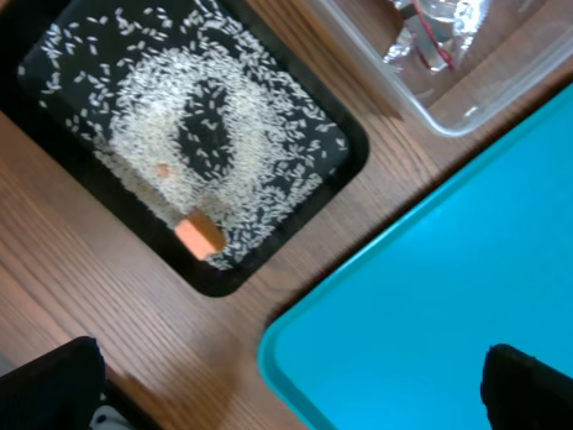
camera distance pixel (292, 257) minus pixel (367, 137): 49 mm
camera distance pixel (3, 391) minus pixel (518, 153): -274 mm
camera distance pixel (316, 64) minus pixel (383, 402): -57 mm
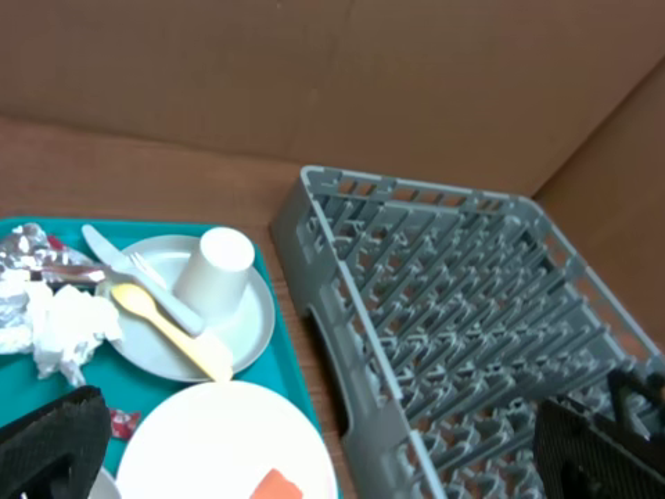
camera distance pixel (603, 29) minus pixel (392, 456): 373 mm
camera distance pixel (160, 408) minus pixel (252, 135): -327 mm
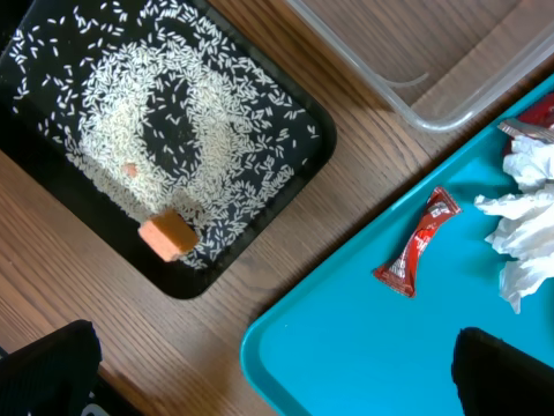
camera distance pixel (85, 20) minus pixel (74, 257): -51 mm
